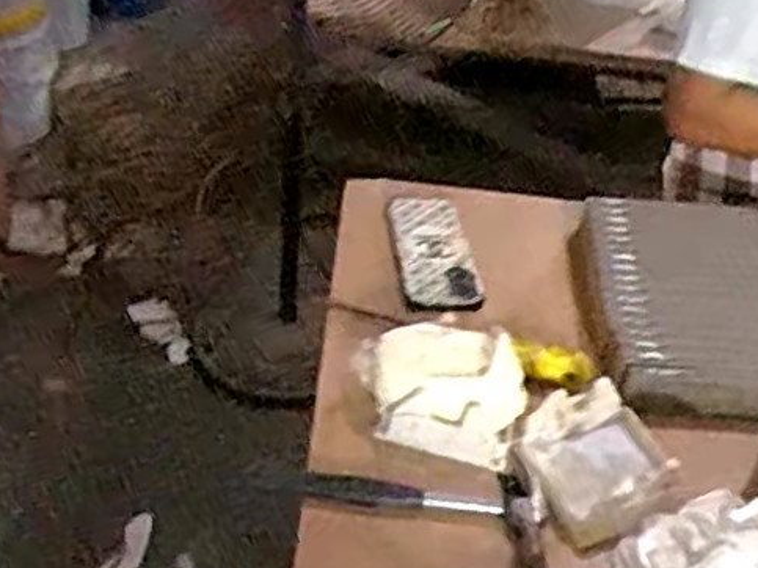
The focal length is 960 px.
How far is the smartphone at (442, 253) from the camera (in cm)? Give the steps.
Edges: (419, 196), (448, 311)
Real size across the view ≈ 12.2 cm
Apparent size = sqrt((448 - 419)^2 + (311 - 196)^2) = 119 px
Depth = focal length * real size / apparent size = 960 * 12.2 / 119 = 98.4 cm
